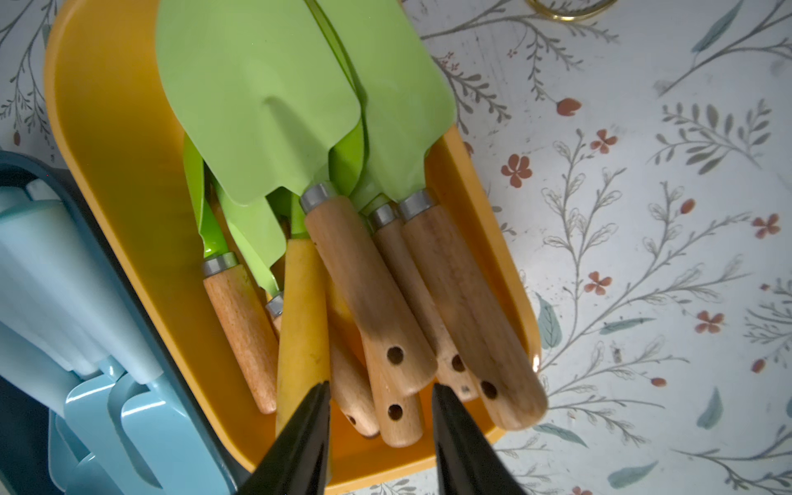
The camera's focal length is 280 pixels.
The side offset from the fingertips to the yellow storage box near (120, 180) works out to 0.138m left.
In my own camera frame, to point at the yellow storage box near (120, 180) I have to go up.
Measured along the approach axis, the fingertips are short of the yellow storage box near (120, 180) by 0.078m.
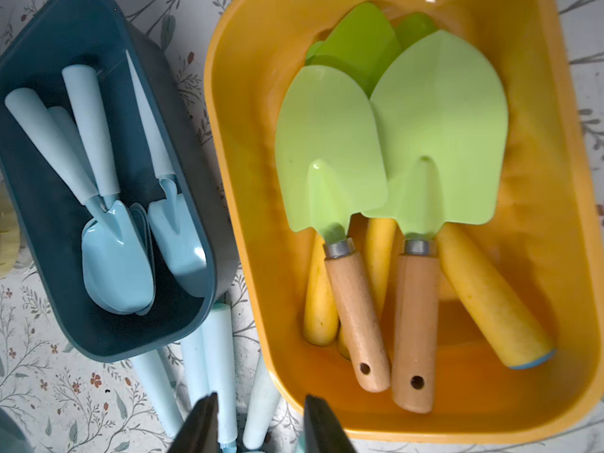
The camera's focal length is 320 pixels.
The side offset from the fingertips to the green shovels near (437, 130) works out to 0.092m right.
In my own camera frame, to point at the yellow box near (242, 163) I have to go up.
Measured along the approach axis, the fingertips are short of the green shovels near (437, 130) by 0.115m.
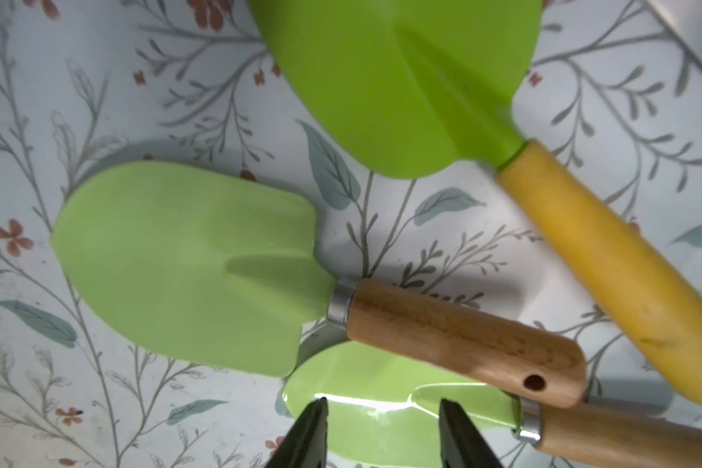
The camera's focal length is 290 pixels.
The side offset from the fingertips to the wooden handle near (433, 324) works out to 0.015m right.
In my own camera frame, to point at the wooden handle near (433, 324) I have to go up.
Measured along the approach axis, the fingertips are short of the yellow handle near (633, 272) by 0.017m.
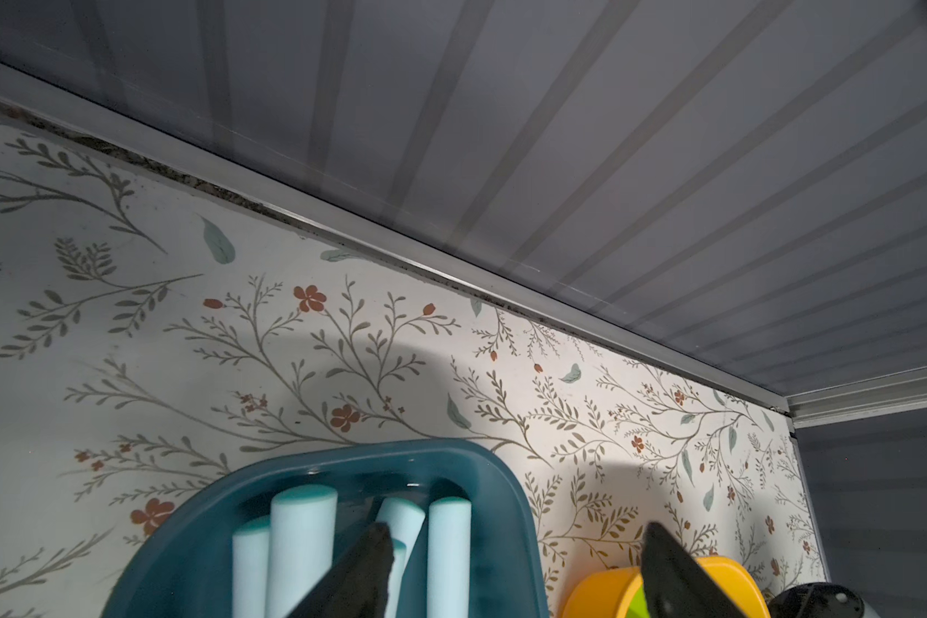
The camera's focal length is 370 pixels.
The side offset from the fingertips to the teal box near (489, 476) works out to 0.013m left.
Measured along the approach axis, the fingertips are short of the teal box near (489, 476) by 0.087m.
